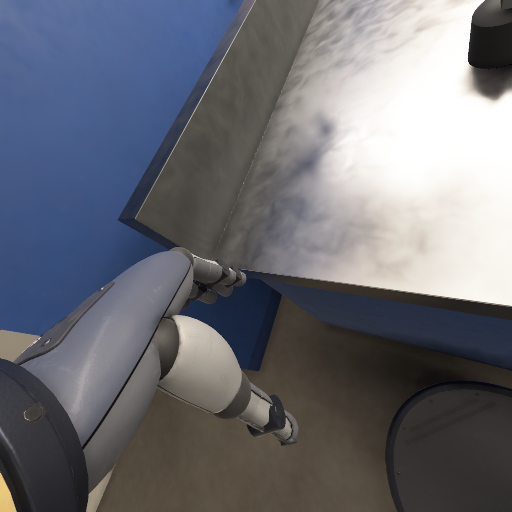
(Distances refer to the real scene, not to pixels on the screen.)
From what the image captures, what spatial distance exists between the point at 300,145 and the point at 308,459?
4.162 ft

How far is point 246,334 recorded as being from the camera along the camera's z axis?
1.25m

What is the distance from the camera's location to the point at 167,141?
22.26 inches

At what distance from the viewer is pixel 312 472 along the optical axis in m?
1.03

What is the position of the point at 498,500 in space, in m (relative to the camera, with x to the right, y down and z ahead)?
(0.605, 0.610, 0.601)

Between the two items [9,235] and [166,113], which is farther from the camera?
[166,113]

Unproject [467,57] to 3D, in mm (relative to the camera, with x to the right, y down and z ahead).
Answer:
(424, -398, 483)

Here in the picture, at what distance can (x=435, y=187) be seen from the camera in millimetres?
404

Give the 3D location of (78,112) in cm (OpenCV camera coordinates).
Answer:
(-46.5, -37.6, 63.1)

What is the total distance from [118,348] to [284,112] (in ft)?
2.78

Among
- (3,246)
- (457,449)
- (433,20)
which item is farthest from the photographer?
(457,449)

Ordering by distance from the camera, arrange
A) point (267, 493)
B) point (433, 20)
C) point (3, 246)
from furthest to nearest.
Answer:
point (267, 493) → point (433, 20) → point (3, 246)

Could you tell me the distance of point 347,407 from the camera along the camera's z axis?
3.506 ft

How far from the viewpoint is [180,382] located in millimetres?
90

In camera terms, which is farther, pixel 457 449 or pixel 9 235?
pixel 457 449

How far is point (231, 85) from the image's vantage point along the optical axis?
644 millimetres

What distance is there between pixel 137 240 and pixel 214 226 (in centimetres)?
30.9

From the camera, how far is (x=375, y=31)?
2.258 feet

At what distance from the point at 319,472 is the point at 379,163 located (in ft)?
4.03

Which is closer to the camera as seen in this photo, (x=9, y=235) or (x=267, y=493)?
(x=9, y=235)

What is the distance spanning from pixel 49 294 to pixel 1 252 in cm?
13.5

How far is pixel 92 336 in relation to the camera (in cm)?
7.3

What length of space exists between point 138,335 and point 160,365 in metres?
0.01
